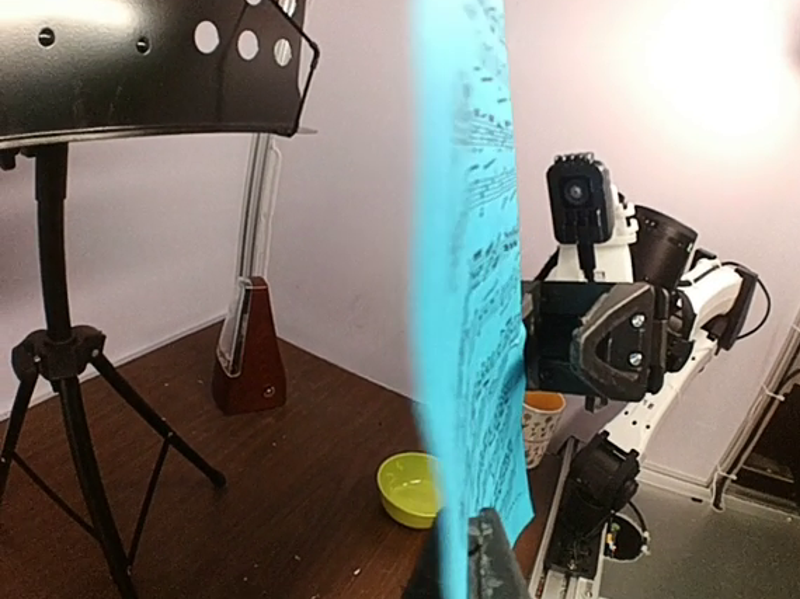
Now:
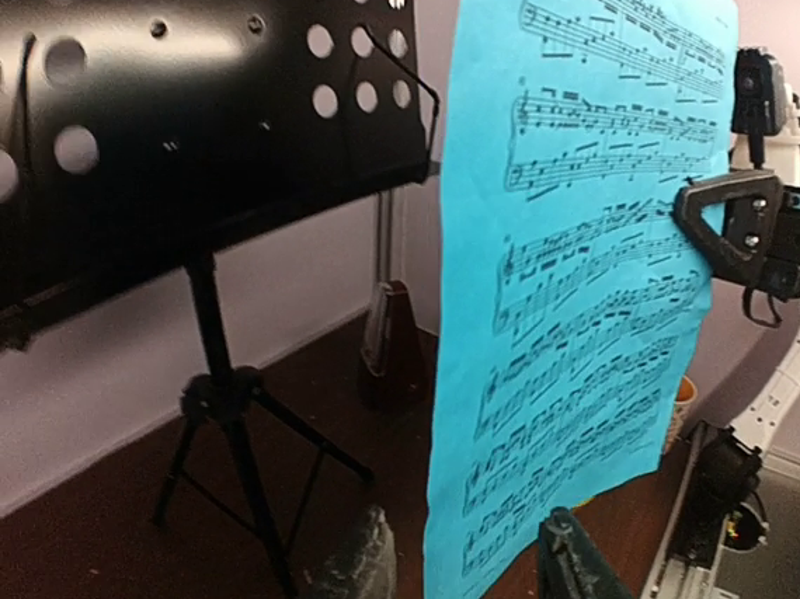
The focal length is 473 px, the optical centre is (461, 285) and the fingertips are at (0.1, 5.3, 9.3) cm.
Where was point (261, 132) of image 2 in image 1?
[136, 51]
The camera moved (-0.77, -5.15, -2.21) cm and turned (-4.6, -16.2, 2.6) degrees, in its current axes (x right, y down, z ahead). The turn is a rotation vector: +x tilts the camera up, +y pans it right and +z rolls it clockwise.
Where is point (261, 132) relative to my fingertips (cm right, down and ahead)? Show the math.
In image 1: (136, 51)
Lens distortion: too large to triangulate
Depth by eye ≈ 25.6 cm
Right of the camera ≈ -11.9 cm
Down from the camera ≈ -9.1 cm
Offset = (right, down, depth) − fingertips = (-11.9, -9.1, 25.6) − (0.1, 5.3, 9.3) = (-12.0, -14.4, 16.3) cm
If I closed now, would that point be between the fingertips? no
